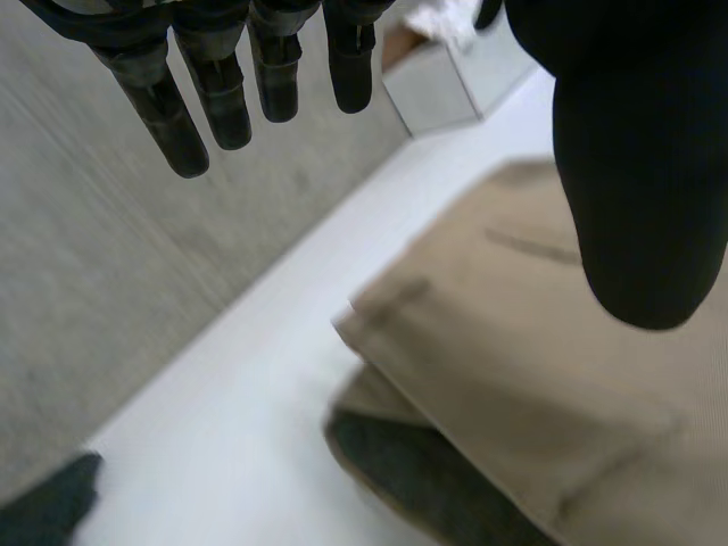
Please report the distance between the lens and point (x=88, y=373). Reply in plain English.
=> It's about 53.3cm away.
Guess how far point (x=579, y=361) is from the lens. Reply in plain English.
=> 18.4cm, roughly.
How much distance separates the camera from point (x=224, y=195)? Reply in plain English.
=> Somewhere near 61.0cm.
